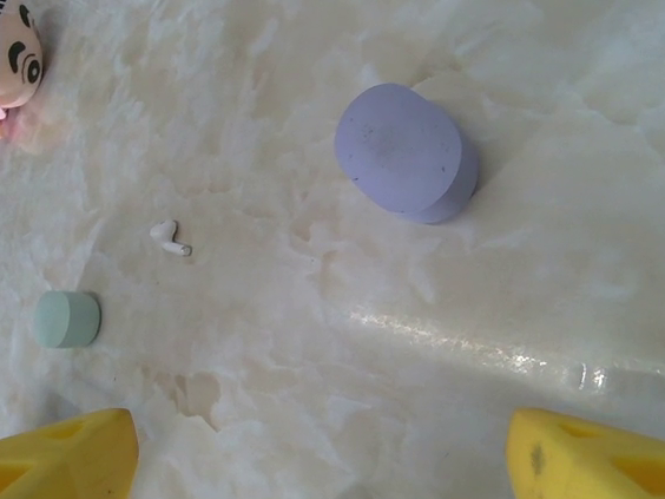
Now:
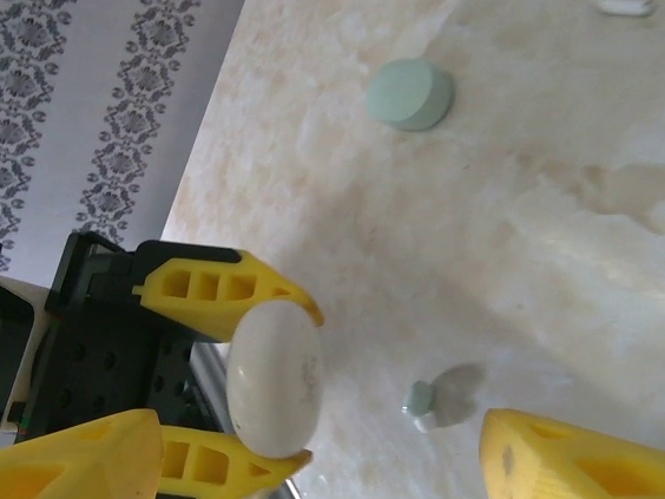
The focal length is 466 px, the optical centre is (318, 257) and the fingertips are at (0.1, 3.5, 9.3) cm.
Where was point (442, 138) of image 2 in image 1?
[99, 352]
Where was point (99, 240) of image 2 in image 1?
out of view
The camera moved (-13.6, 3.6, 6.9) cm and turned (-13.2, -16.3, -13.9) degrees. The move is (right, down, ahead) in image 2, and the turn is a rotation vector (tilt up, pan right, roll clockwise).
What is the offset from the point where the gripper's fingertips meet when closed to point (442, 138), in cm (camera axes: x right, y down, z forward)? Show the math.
Same point in image 1: (99, 352)
Lens distortion: small
With the camera's turn undone = (99, 352) rotated by (13.2, 16.3, 13.9) degrees = (244, 205)
Shift in x = 244 − 442 = -198 px
Pixels from centre = 244 − 318 = -74 px
Depth = (focal length × move right − pixels from centre × move ahead) / shift = (466 × (-13.6) − (-74) × 6.9) / (-198) = (-6337.6 − (-510.6)) / (-198) = -5827 / (-198) = 29.4 cm
Right of the camera = (x − centre x) × depth / focal length = (442 − 318) × 29.4 / 466 = 7.8 cm
Down from the camera = (y − centre y) × depth / focal length = (138 − 257) × 29.4 / 466 = -7.5 cm
Offset = (right, down, depth) − fingertips = (7.8, -7.5, 29.4) − (0.1, 3.5, 9.3) = (7.7, -11.0, 20.1) cm
Would closing now pinch that exact spot? no
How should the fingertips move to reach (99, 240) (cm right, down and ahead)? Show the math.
Same point in image 1: out of view, so can't triangulate
Depth ≈ 18.8 cm
Right of the camera = (x − centre x) × depth / focal length = (99 − 318) × 18.8 / 466 = -8.8 cm
Down from the camera = (y − centre y) × depth / focal length = (240 − 257) × 18.8 / 466 = -0.7 cm
Offset = (right, down, depth) − fingertips = (-8.8, -0.7, 18.8) − (0.1, 3.5, 9.3) = (-8.9, -4.2, 9.5) cm
Would closing now pinch that exact spot? no
